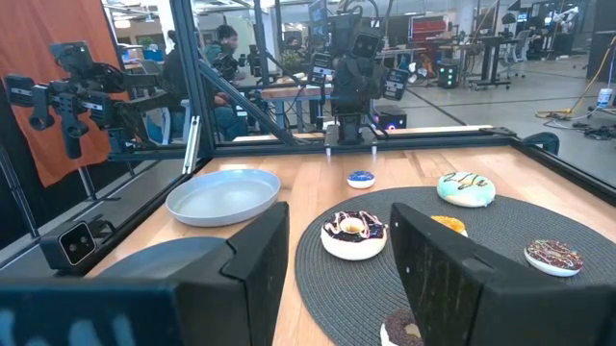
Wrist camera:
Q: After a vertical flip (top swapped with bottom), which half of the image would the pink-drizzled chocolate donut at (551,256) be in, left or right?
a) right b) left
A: a
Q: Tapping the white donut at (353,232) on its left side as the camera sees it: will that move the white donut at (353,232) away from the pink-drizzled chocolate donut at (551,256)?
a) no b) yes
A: a
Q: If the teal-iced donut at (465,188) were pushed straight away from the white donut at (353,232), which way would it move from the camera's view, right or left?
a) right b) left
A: a
